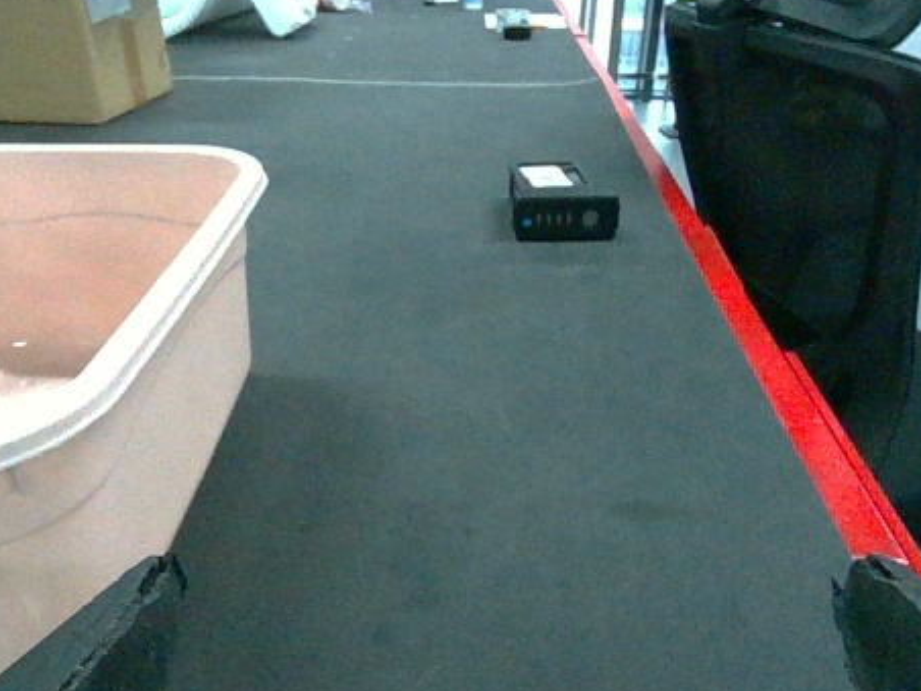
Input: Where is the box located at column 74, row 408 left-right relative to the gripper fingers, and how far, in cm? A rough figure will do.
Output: Left: 12 cm.
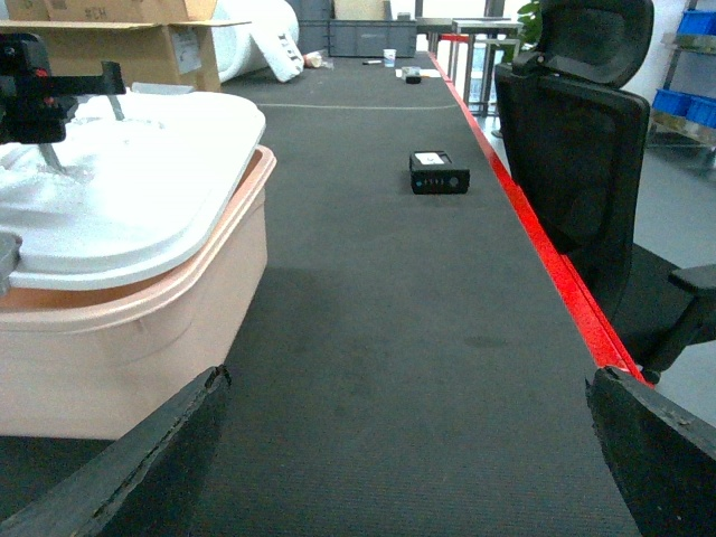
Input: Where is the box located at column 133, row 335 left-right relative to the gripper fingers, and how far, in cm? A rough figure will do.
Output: Left: 15 cm.
